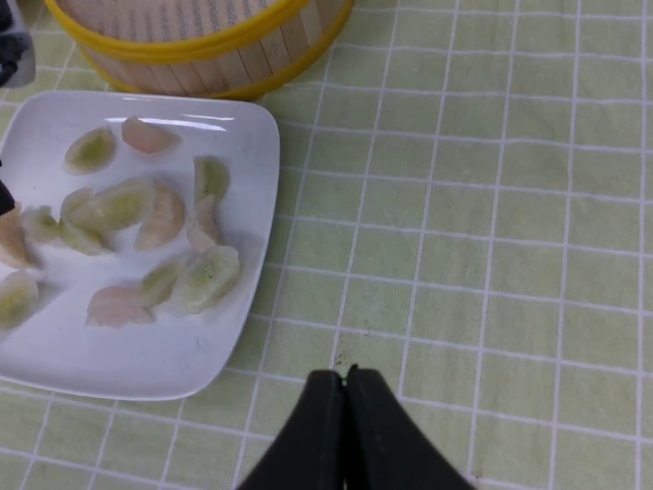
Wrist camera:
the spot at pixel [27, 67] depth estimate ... 37.3 cm
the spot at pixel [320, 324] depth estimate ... 42.3 cm
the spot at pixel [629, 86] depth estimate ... 46.3 cm
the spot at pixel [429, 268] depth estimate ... 42.8 cm
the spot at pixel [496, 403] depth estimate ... 38.3 cm
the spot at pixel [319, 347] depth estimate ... 41.6 cm
